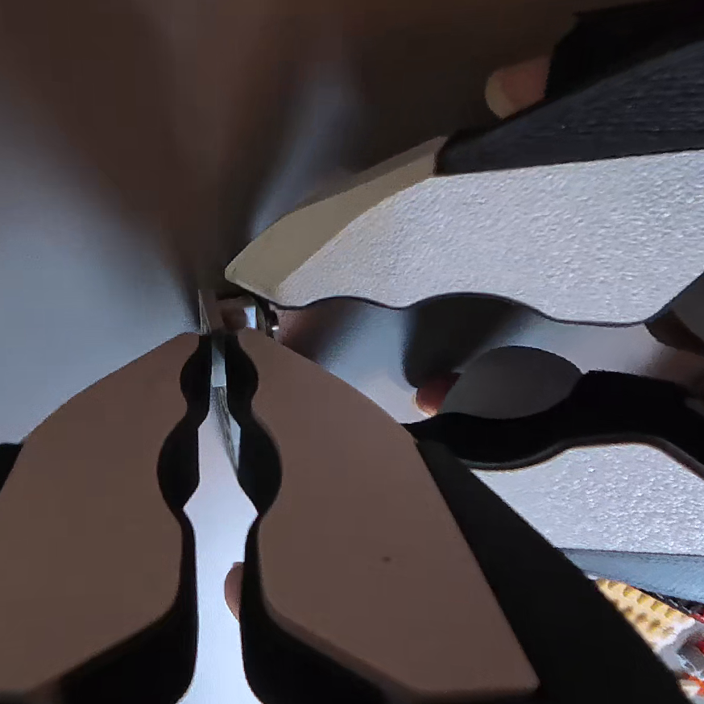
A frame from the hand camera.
### So how far away from us is the surface at (520, 352) in this picture, in inches?
7.1 inches

### So how far away from us is the surface at (592, 482) in this picture, in inches?
5.1 inches

### So how far away from us is the surface at (468, 648) in this picture, in inches?
2.7 inches

### So how far away from us is the surface at (210, 226) in this picture, in inches?
5.7 inches

### So how far away from us is the surface at (275, 456) in this picture, in inches?
3.7 inches

### So how far away from us is the surface at (437, 249) in this picture, in inches?
4.6 inches

### Let me know the depth of the surface at (496, 317). I need it in inches.
7.3 inches

